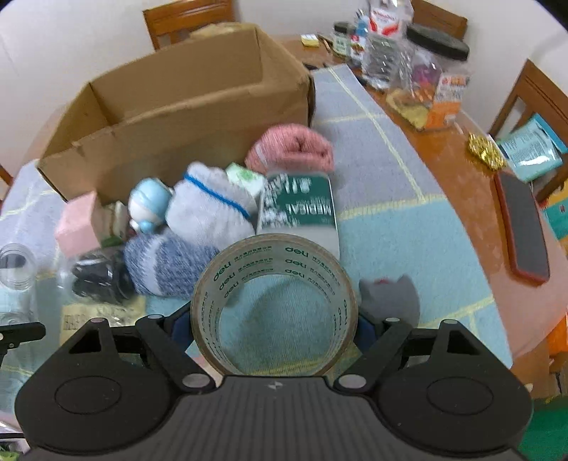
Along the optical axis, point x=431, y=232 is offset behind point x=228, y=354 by 3.9 cm.
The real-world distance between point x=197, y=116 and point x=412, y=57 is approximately 29.0 cm.
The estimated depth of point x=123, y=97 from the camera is 33.6 cm.
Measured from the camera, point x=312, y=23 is 92.7 cm away.
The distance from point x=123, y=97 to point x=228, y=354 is 41.6 cm.
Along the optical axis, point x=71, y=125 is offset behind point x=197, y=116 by 4.3 cm.
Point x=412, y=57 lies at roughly 25.1 cm from the camera.
